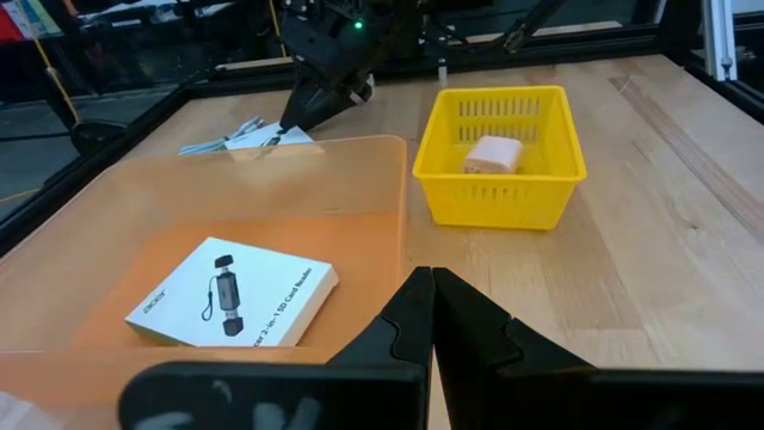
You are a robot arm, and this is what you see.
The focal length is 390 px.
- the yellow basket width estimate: 11.2 cm
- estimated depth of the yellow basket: 26.8 cm
